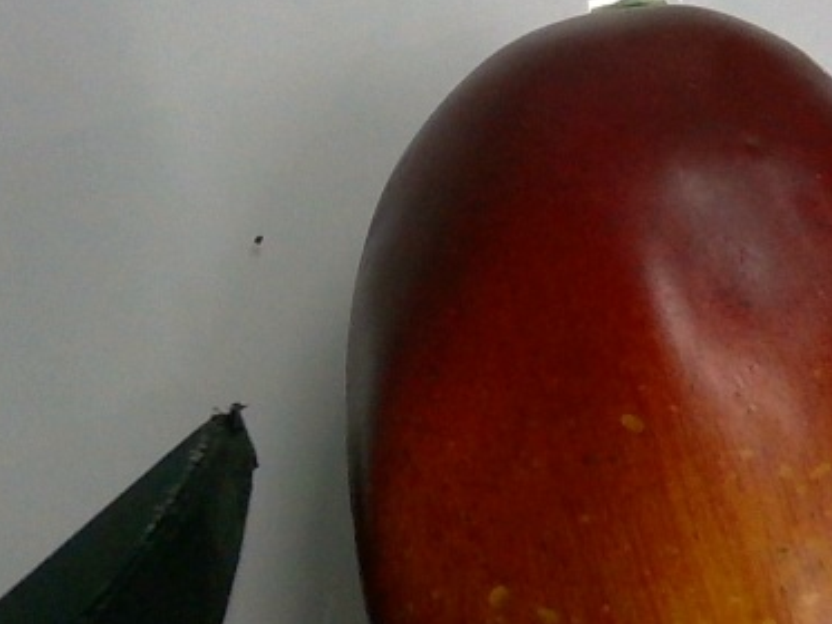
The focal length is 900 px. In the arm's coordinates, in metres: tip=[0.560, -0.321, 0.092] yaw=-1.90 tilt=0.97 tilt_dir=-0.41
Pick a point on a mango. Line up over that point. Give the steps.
Mango: at (690, 404)
Spot straight below the gripper: (611, 417)
Error right in the picture ≈ -0.001 m
Error up in the picture ≈ -0.007 m
Picture right, in the arm's axes = (cos(yaw), sin(yaw)) = (cos(-1.90), sin(-1.90)) = (-0.323, -0.946)
Picture up, in the arm's axes = (-sin(yaw), cos(yaw)) = (0.946, -0.323)
Move = error right · picture right + error up · picture up = -0.001 · (-0.323, -0.946) + (-0.007) · (0.946, -0.323) = (-0.006, 0.003) m
Goal = tip + move = (0.560, -0.321) + (-0.006, 0.003) = (0.554, -0.318) m
Distance to move = √((-0.006)² + 0.003²) = 0.007 m
Lined up to begin with (within 0.02 m)? 0.007 < 0.02, so yes
